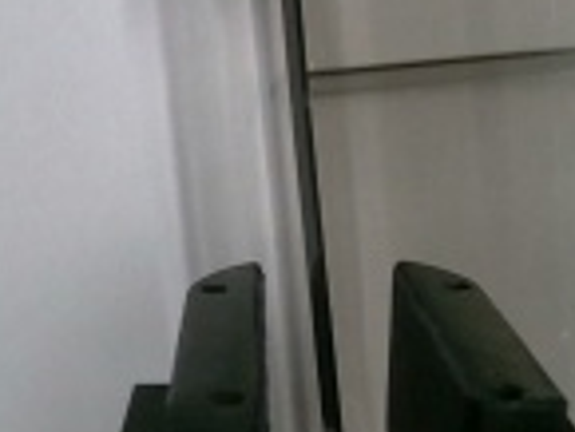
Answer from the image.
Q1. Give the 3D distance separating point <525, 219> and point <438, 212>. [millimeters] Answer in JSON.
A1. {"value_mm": 14}

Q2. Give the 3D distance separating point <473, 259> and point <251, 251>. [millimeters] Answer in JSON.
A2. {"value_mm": 35}

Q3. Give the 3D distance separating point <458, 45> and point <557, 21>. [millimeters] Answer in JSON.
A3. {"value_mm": 16}

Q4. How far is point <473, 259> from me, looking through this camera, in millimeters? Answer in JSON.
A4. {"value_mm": 136}

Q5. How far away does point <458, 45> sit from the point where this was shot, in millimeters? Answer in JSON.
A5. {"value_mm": 135}

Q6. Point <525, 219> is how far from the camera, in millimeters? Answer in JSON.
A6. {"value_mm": 137}

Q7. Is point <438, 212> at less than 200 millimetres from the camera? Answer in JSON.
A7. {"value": true}

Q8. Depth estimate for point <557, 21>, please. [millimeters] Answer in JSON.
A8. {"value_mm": 136}

